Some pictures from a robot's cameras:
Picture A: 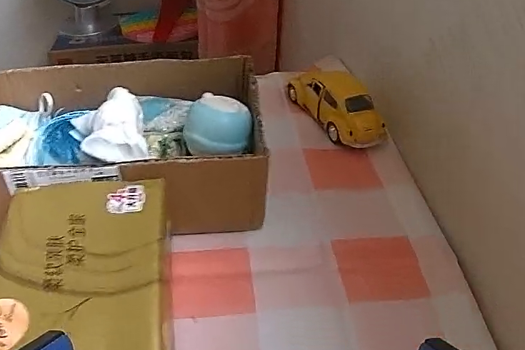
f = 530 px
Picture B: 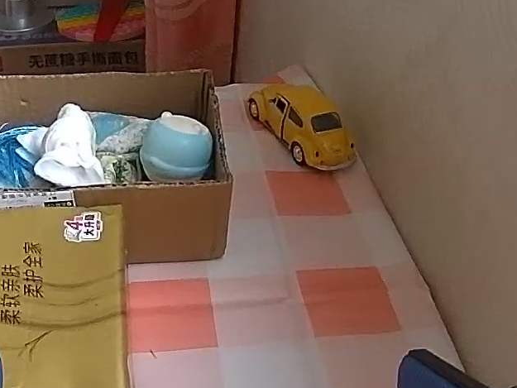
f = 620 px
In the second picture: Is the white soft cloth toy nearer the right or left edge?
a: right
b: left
b

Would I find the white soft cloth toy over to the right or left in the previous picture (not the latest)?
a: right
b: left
b

